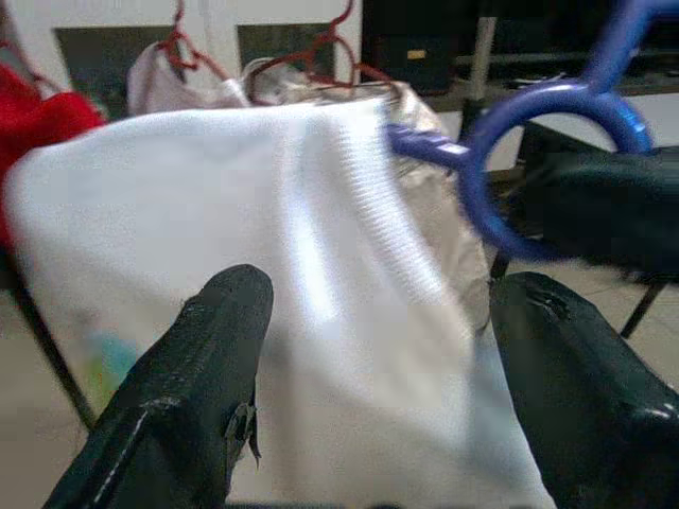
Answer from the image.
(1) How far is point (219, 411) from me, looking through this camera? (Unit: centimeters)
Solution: 6.7 centimeters
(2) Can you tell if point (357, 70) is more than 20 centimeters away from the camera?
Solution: yes
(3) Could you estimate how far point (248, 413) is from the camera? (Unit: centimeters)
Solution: 8.0 centimeters
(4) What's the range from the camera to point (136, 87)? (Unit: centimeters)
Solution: 61.7 centimeters
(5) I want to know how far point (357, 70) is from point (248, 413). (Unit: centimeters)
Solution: 55.1 centimeters
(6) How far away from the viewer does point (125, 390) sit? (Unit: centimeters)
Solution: 6.2 centimeters
